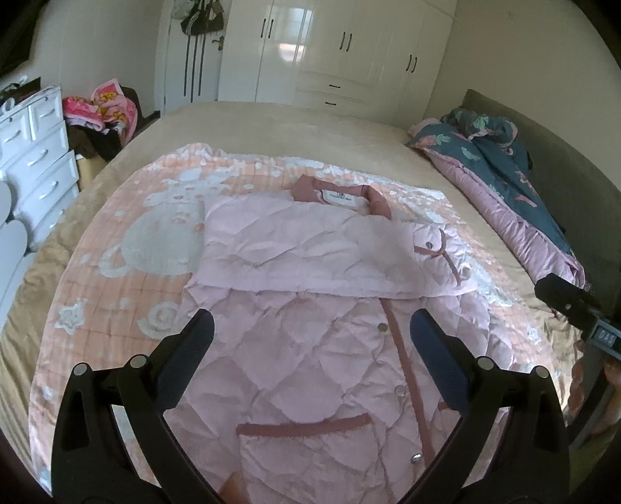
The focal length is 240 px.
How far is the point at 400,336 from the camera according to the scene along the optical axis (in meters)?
0.300

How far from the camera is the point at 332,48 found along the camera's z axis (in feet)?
5.629

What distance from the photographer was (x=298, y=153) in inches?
29.40

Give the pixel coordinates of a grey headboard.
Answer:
(543, 155)

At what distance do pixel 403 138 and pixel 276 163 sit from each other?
1109 mm

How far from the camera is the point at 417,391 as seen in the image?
23.8cm

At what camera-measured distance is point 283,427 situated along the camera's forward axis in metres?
0.186

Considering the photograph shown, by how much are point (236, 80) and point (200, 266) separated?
2325mm

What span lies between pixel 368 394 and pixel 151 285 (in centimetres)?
32.7

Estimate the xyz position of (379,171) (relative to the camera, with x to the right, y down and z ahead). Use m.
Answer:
(0.242, -0.265, 0.784)

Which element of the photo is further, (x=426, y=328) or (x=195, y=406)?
(x=195, y=406)

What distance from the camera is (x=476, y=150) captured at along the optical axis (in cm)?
95.4

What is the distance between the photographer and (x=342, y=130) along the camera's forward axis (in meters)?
1.092

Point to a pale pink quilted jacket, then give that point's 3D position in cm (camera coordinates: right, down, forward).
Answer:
(311, 302), at (0.1, 7.6, 31.6)

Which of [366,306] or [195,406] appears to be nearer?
[195,406]

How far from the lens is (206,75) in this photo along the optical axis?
6.813ft

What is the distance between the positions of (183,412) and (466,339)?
0.402 meters

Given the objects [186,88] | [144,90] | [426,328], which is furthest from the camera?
[186,88]

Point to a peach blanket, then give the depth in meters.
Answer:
[117,279], 0.277 meters

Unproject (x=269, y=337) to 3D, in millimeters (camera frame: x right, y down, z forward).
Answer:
(-47, 106, 262)
